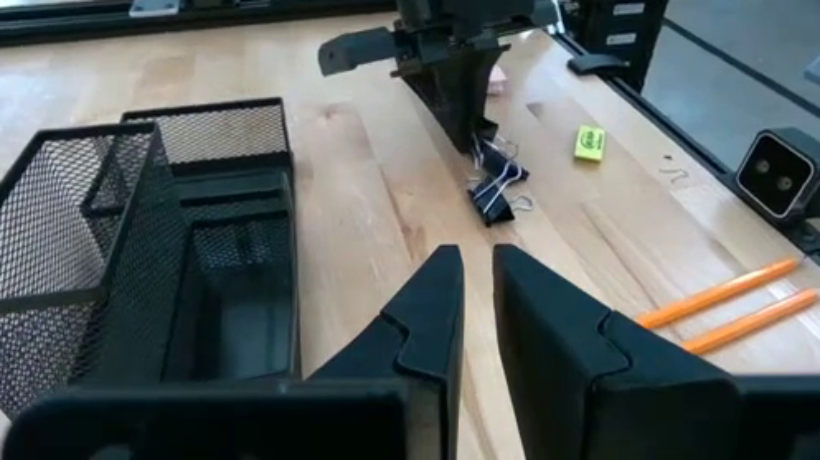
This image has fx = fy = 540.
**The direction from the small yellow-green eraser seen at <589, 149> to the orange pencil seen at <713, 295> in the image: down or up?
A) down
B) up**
A

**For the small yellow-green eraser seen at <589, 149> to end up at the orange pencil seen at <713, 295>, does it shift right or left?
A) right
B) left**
A

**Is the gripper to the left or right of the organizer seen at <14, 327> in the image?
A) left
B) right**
B

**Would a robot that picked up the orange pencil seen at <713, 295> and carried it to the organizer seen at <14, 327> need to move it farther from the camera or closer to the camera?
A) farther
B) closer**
B

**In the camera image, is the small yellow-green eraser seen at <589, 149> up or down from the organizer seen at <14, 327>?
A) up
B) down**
A

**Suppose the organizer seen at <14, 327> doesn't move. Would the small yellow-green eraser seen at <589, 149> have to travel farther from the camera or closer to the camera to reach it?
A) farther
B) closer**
B

